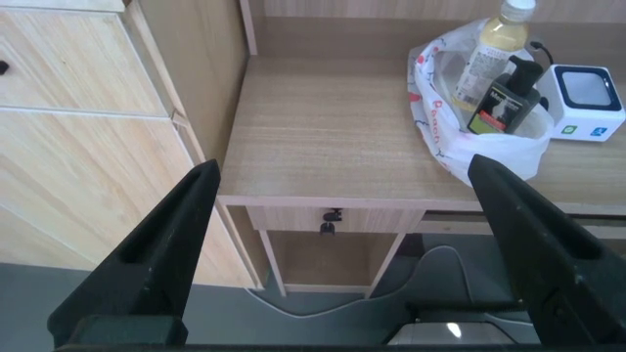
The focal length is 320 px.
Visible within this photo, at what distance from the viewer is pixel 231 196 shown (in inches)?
18.62

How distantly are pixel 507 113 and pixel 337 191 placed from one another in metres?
0.273

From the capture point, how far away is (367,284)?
3.289ft

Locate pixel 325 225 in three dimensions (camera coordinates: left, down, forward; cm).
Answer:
(-2.1, 6.7, 52.8)

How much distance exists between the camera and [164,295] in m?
0.086

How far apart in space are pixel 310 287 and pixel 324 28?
2.442 feet

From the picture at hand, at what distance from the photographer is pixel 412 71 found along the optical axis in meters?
0.591

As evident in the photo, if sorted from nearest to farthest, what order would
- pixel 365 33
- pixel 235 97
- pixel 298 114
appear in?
pixel 298 114, pixel 235 97, pixel 365 33

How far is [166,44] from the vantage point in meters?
0.362

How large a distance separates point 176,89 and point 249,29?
0.279m

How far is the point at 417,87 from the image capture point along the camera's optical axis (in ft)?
1.818

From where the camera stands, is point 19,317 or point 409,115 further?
point 19,317

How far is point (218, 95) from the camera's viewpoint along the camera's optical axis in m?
0.528

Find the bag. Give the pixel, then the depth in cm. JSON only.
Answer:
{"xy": [499, 148], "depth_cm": 41.5}

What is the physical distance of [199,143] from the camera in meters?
0.473

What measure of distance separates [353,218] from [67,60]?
0.429 meters

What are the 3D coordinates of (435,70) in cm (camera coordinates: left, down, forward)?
(-23.3, -21.3, 61.2)

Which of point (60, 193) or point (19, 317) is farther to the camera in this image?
point (19, 317)
